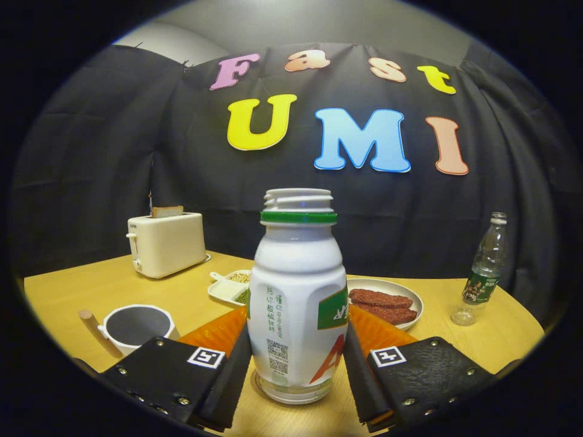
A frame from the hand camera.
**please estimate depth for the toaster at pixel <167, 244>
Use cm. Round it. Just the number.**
42

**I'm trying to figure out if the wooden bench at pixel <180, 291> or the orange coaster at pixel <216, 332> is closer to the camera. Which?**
orange coaster

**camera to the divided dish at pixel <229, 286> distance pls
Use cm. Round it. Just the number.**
38

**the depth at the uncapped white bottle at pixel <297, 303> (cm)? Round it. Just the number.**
8

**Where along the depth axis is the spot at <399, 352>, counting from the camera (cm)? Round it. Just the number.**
6

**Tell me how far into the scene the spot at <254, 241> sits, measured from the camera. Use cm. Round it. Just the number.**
76

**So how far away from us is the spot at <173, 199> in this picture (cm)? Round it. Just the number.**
87

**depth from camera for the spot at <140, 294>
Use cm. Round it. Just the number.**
31

